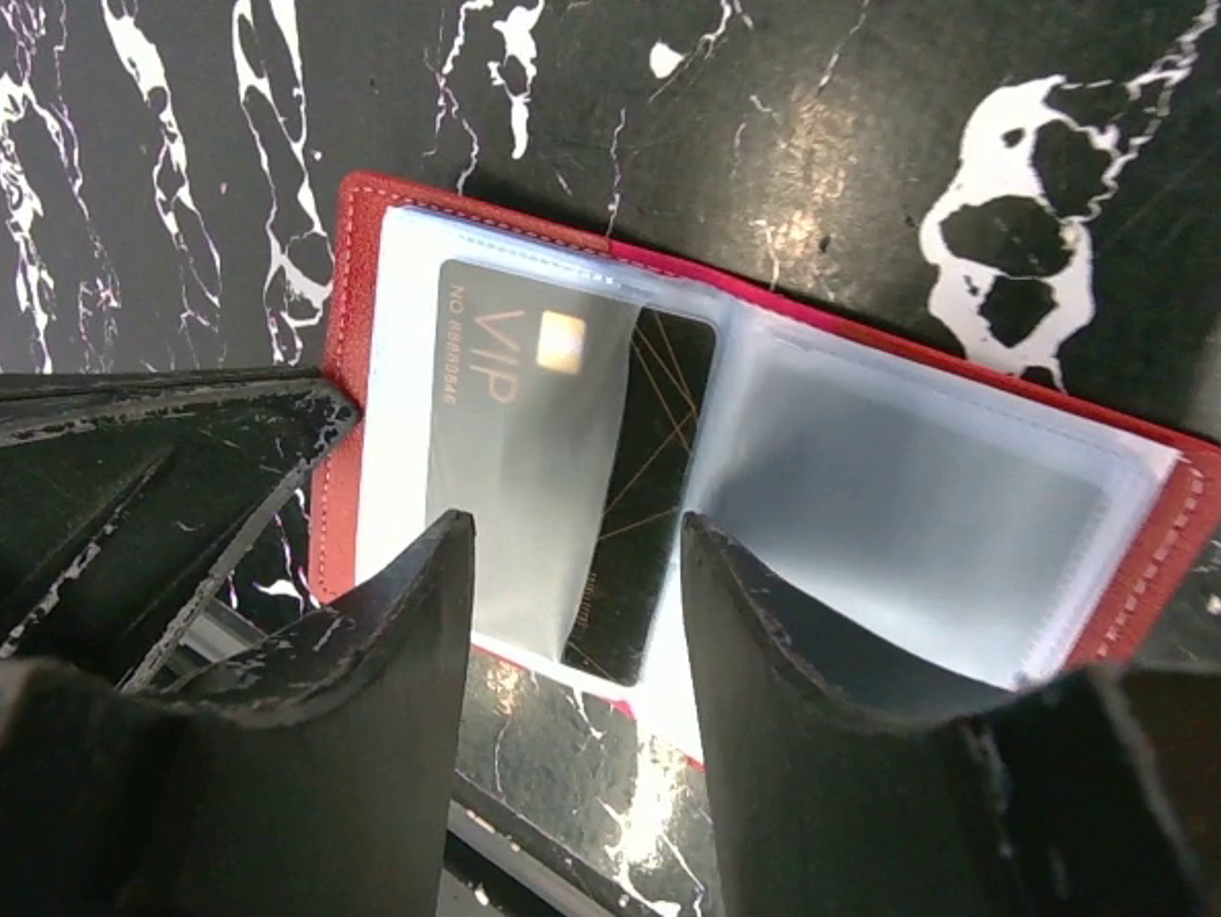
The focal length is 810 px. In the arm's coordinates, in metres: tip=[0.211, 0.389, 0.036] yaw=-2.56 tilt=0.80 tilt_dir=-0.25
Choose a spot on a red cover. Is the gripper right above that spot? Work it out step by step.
Red cover: at (1191, 504)
Where the gripper would land: (615, 515)
Offset right in the picture ≈ 0.090 m
Offset up in the picture ≈ 0.020 m
Picture right, in the arm's axes = (cos(yaw), sin(yaw)) = (cos(-2.56), sin(-2.56)) = (-0.836, -0.549)
Picture up, in the arm's axes = (-sin(yaw), cos(yaw)) = (0.549, -0.836)
Move = offset right × picture right + offset up × picture up = 0.090 × (-0.836, -0.549) + 0.020 × (0.549, -0.836) = (-0.064, -0.066) m
New position = tip + move = (0.211, 0.389) + (-0.064, -0.066) = (0.147, 0.323) m
Distance to move = √((-0.064)² + (-0.066)²) = 0.092 m
Lined up (within 0.02 m)? 0.092 ≥ 0.02, so no
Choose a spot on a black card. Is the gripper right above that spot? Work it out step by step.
Black card: at (566, 391)
Where the gripper would land: (615, 515)
Offset right in the picture ≈ -0.009 m
Offset up in the picture ≈ 0.025 m
Picture right, in the arm's axes = (cos(yaw), sin(yaw)) = (cos(-2.56), sin(-2.56)) = (-0.836, -0.549)
Picture up, in the arm's axes = (-sin(yaw), cos(yaw)) = (0.549, -0.836)
Move = offset right × picture right + offset up × picture up = -0.009 × (-0.836, -0.549) + 0.025 × (0.549, -0.836) = (0.021, -0.016) m
New position = tip + move = (0.211, 0.389) + (0.021, -0.016) = (0.232, 0.373) m
Distance to move = √(0.021² + (-0.016)²) = 0.026 m
Lined up (within 0.02 m)? 0.026 ≥ 0.02, so no
